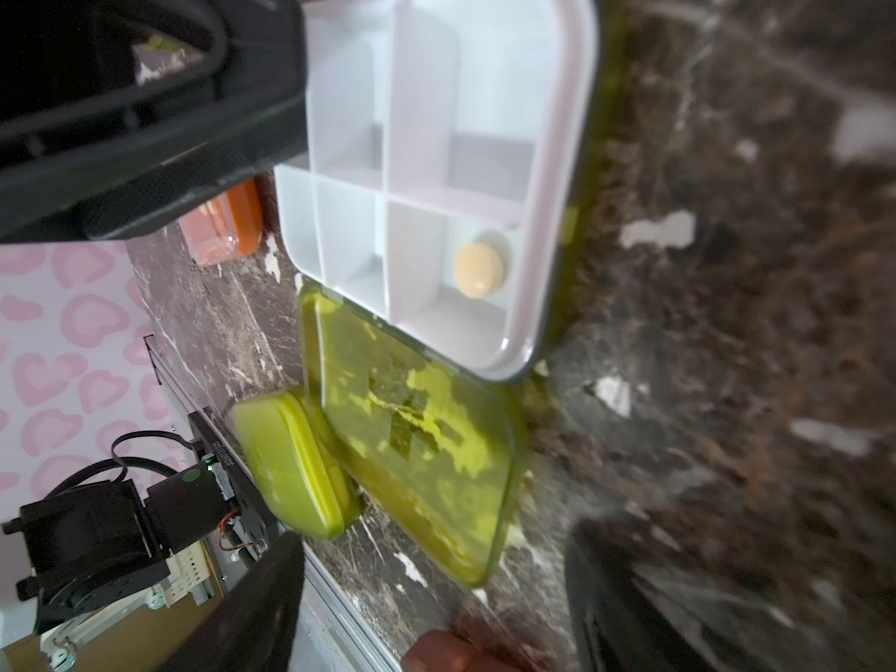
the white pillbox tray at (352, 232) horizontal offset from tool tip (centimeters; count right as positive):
-2.2
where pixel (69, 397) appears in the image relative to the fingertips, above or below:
above
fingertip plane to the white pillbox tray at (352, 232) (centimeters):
3.8
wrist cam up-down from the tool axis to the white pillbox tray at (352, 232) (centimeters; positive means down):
-6.6
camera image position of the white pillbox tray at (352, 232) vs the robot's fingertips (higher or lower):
higher
